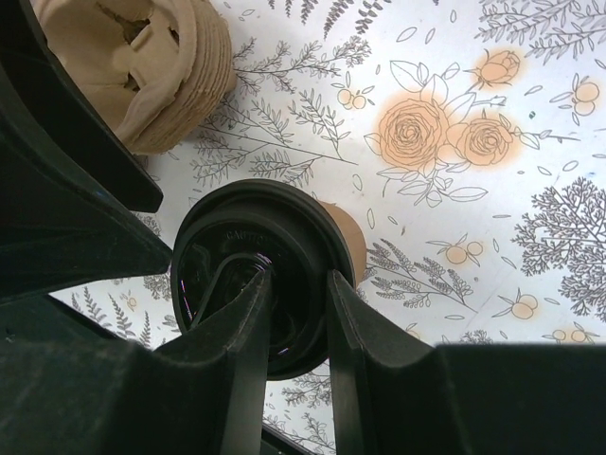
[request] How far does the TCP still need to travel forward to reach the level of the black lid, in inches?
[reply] 0.6 in
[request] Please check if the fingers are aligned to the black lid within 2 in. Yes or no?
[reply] yes
